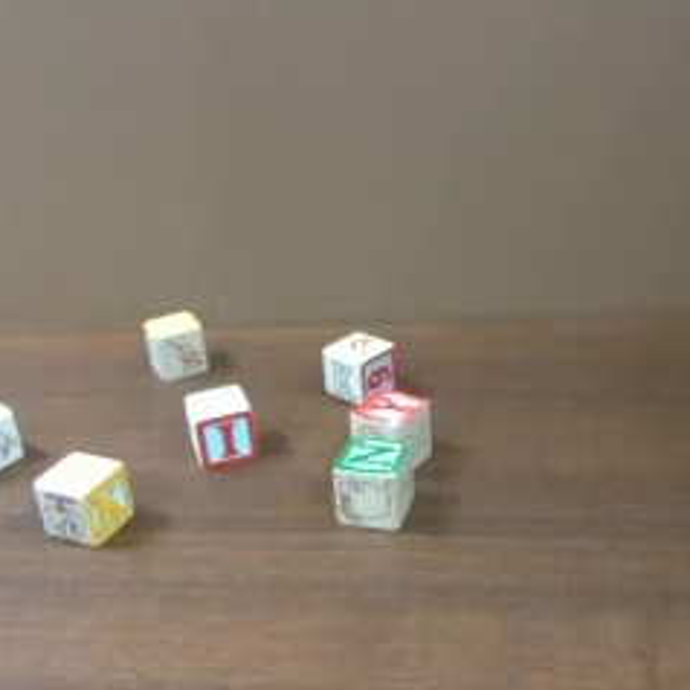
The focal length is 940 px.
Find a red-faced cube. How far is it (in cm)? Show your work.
Location: (224, 430)
Edges: (213, 388), (230, 462)
Apparent size = √((230 − 213)² + (462 − 388)²) = 76 px
Physical size ≈ 3.9 cm
Distance from the camera = focal length × physical size ÷ apparent size = 940 × 3.9 ÷ 76 = 48.2 cm
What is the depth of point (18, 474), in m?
0.492
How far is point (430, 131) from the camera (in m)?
0.578
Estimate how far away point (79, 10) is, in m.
0.562
